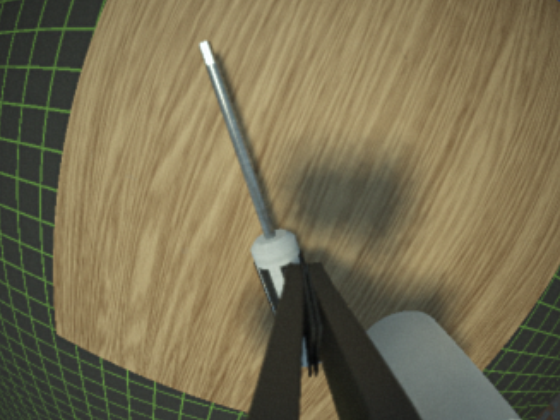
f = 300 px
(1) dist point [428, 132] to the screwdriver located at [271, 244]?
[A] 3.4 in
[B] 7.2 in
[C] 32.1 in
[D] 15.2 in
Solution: A
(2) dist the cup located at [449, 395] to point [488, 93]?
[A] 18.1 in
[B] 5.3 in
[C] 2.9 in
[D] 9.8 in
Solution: B
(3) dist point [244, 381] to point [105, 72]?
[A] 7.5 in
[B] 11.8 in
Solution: A
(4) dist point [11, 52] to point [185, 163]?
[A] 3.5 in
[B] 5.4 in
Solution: B
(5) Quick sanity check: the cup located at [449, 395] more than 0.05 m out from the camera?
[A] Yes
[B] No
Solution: A
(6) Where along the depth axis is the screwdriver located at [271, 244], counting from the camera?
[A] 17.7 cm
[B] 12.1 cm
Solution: B
